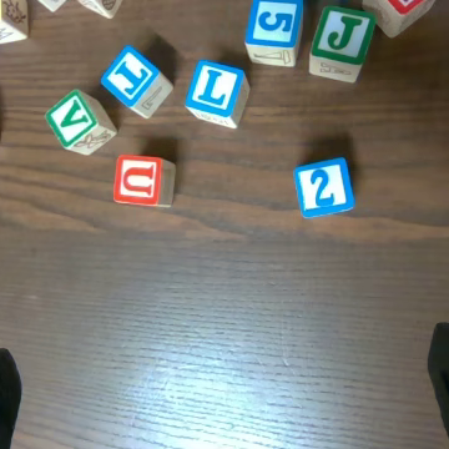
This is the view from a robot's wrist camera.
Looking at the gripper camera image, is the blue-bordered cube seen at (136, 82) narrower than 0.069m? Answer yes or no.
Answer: Yes.
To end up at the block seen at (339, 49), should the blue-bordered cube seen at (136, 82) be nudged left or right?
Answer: right
